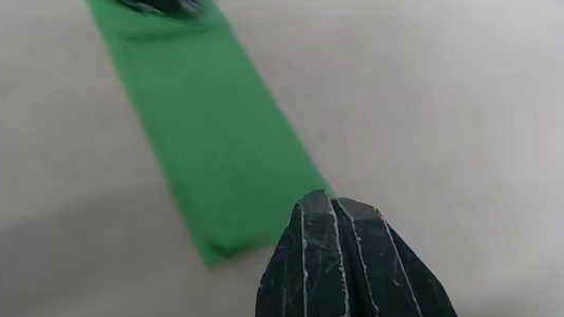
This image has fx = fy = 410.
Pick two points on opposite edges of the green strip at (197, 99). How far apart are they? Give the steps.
Physical size ≈ 3.4 cm
Edge pixels: (143, 124), (256, 74)
Size in pixels = √((256 - 143)² + (124 - 74)²) = 124 px
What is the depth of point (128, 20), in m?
0.126
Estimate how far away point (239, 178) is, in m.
0.100
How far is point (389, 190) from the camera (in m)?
0.101
